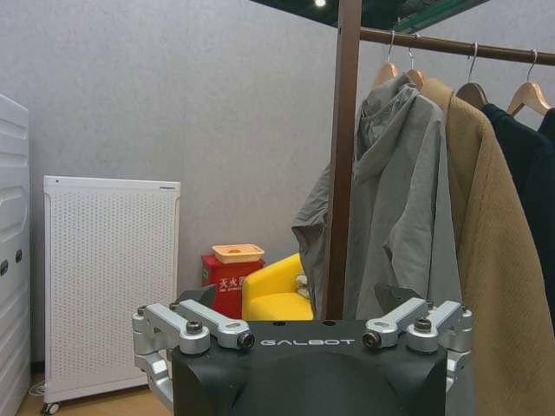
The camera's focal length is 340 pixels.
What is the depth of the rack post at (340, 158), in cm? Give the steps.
Physical size ≈ 4.3 cm
Opposite edges: (330, 158), (352, 159)
Size in pixels = √((352 - 330)² + (159 - 158)²) = 22 px
Distance = focal length × physical size / size in pixels = 340 × 4.3 / 22 = 66.5 cm
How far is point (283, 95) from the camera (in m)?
2.288
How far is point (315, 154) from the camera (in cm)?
245.5
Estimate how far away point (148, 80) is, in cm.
189.3
